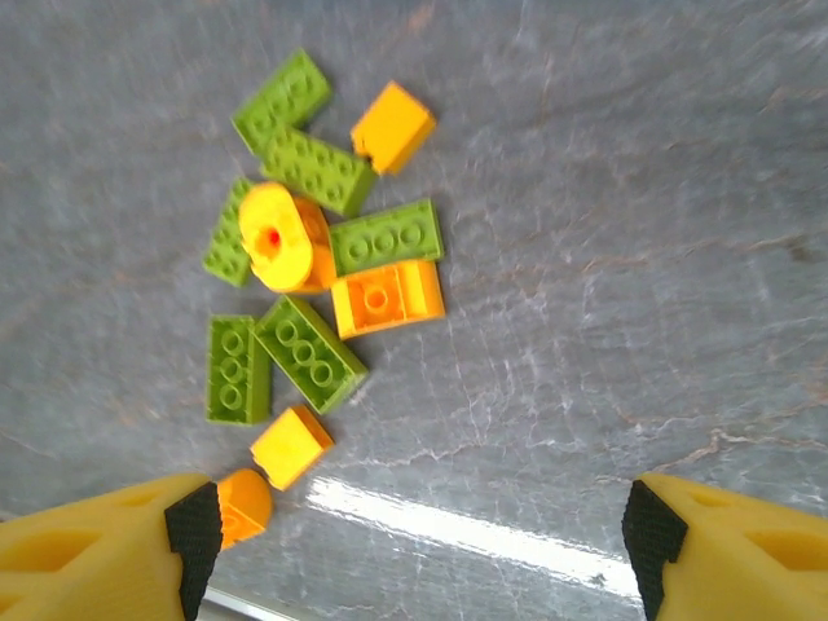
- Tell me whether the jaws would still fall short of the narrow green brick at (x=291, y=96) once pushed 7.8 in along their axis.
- yes
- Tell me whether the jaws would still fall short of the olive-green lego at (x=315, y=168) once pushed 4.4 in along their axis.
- yes
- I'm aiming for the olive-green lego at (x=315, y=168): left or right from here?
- Left, judging by the image.
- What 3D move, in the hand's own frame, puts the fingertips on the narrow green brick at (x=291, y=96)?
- Shift 3.1 in to the left, 2.1 in up and 10.6 in forward.
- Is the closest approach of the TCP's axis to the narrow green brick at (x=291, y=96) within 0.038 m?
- no
